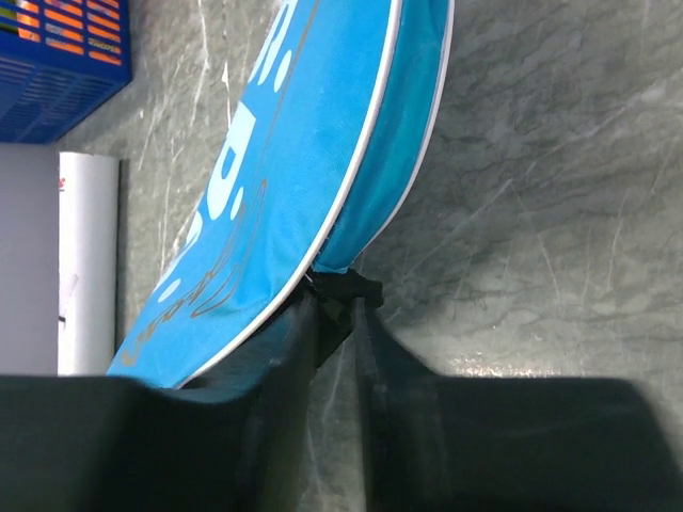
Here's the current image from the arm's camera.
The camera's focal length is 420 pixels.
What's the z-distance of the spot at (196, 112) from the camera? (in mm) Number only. 433
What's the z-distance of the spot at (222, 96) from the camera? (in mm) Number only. 404
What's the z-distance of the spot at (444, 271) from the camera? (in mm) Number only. 258
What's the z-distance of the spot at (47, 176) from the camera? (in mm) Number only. 737
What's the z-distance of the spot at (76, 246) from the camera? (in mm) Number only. 511
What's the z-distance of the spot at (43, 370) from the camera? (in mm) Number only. 716
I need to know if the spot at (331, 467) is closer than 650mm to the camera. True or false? True.
